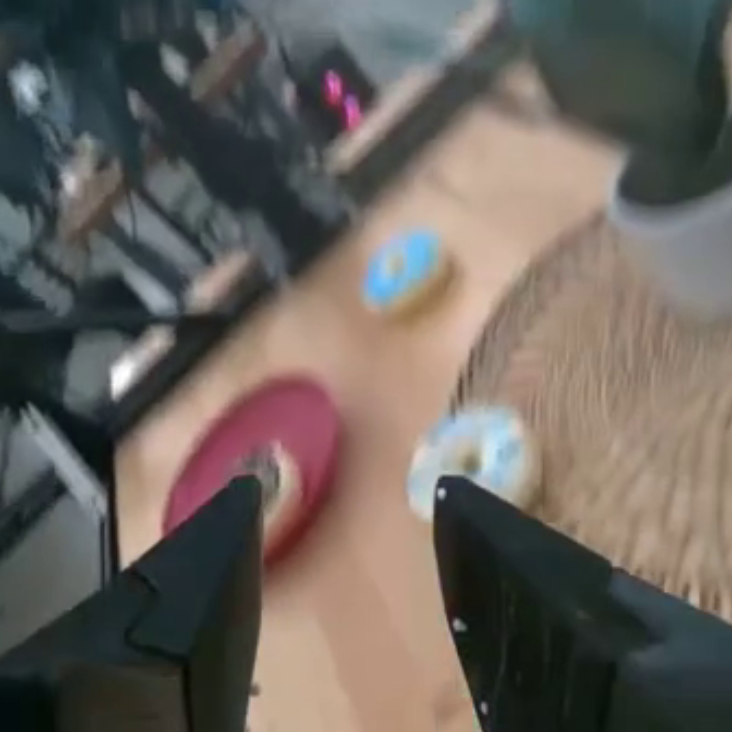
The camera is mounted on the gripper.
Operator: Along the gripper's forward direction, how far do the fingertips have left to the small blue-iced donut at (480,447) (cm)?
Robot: around 28.8 centimeters
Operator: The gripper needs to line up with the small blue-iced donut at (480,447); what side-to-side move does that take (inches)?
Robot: right: 3.9 inches
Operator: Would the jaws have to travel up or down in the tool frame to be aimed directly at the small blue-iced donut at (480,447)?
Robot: down
